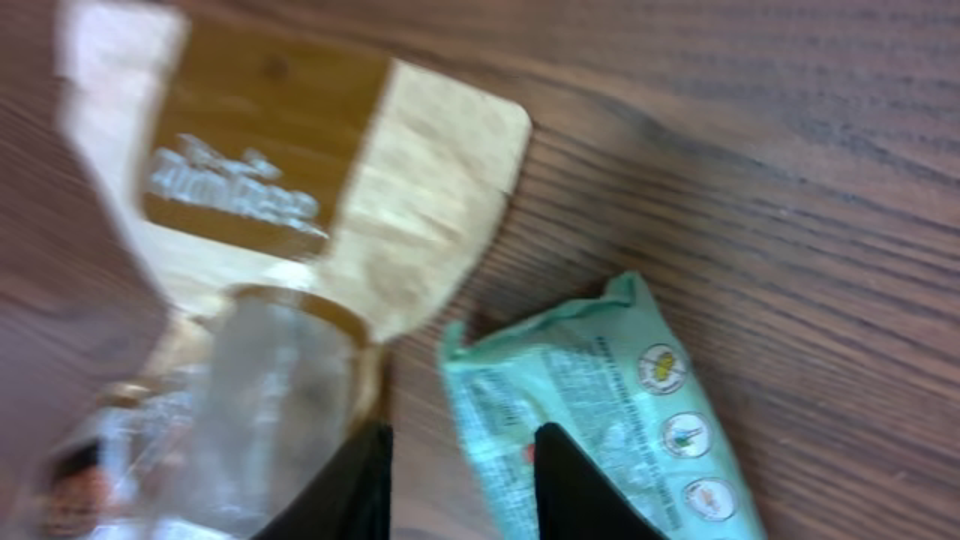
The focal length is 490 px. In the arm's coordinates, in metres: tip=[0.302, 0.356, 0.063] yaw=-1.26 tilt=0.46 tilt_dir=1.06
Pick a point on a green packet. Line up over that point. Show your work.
Green packet: at (600, 405)
Going straight down, the gripper lands at: (524, 380)
Gap right in the picture ≈ 0.021 m
Gap up in the picture ≈ -0.005 m
Picture right, in the arm's axes = (cos(yaw), sin(yaw)) = (cos(-1.26), sin(-1.26)) = (0.306, -0.952)
Picture up, in the arm's axes = (-sin(yaw), cos(yaw)) = (0.952, 0.306)
Move = gap right × picture right + gap up × picture up = 0.021 × (0.306, -0.952) + (-0.005) × (0.952, 0.306) = (0.002, -0.022) m
Target = tip + move = (0.302, 0.356) + (0.002, -0.022) = (0.304, 0.334) m
Length of the move = √(0.002² + (-0.022)²) = 0.022 m
Already lined up (within 0.02 m)? 0.022 ≥ 0.02, so no
